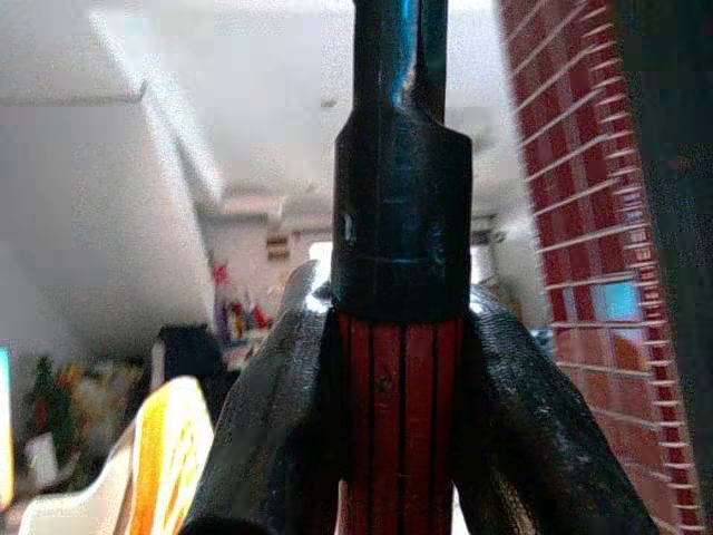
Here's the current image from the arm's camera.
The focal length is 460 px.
<question>Does the spot at pixel (165, 464) lie farther from the camera than the spot at pixel (472, 505)?
[A] No
[B] Yes</question>
<answer>B</answer>
<question>Give me the range from the camera to the spot at pixel (302, 362).
[A] 2.3 in
[B] 3.7 in</question>
<answer>A</answer>
<question>Is the gap between the camera and the spot at pixel (488, 319) smaller than 6 in?
[A] Yes
[B] No</question>
<answer>A</answer>
<question>The spot at pixel (450, 270) — depth?
[A] 6.0 in
[B] 2.5 in
[C] 9.3 in
[D] 3.9 in</question>
<answer>B</answer>
<question>What distance is the spot at pixel (435, 145) from the camera at?
[A] 5.2 in
[B] 2.4 in
[C] 1.6 in
[D] 3.5 in</question>
<answer>B</answer>
